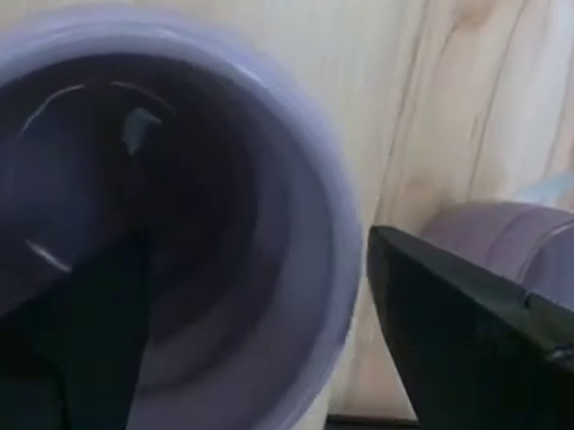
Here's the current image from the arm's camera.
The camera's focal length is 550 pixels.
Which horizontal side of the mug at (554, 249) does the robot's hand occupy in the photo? left
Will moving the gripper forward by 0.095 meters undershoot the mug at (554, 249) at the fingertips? yes
